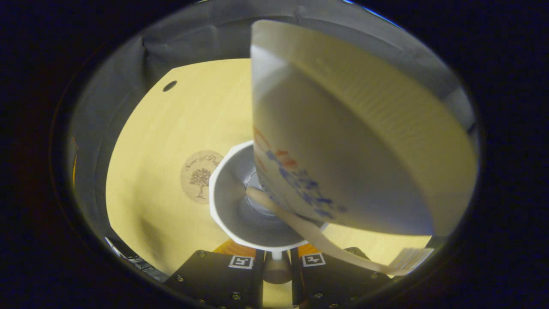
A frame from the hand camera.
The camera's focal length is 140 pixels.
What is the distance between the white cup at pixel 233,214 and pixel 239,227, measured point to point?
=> 0.5 inches
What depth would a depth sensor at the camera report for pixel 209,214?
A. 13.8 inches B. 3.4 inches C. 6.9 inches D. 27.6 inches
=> C. 6.9 inches
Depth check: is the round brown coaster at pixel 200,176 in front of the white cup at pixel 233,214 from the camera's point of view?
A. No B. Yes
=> A. No
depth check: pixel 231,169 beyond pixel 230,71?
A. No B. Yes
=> A. No
